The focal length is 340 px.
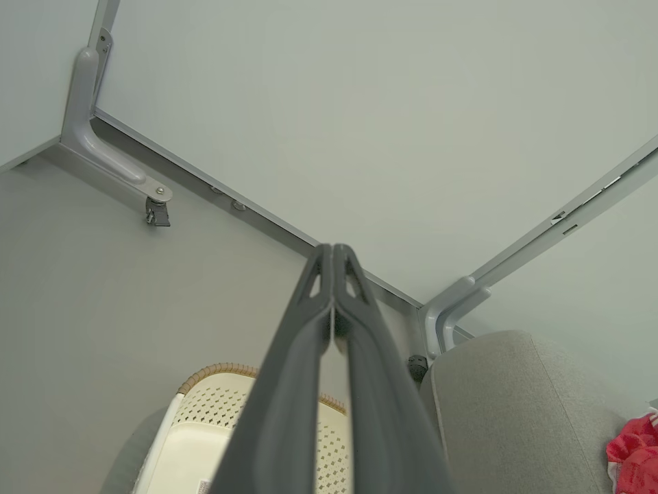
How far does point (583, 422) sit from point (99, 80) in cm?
102.1

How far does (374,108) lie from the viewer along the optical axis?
63.2 cm

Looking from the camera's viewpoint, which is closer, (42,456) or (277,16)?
(42,456)

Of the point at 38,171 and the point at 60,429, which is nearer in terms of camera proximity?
the point at 60,429

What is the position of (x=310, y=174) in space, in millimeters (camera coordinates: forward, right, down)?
(727, -39, -157)

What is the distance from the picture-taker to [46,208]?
554 millimetres

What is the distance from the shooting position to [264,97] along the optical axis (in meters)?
0.628

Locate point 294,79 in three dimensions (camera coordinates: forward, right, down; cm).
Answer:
(60.5, -6.3, -30.8)

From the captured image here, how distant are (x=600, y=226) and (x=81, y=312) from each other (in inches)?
41.36

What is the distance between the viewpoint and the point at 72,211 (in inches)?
22.80

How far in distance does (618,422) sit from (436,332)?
45.2 cm

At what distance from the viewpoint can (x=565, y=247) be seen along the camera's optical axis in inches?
32.04

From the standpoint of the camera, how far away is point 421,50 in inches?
22.29

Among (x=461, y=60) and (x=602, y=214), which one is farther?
(x=602, y=214)

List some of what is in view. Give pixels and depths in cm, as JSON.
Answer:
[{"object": "wall rails", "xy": [603, 187], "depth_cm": 71.5}]

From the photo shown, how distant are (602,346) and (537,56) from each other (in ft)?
3.017

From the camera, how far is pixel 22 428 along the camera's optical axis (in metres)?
0.379

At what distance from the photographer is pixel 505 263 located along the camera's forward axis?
0.857m
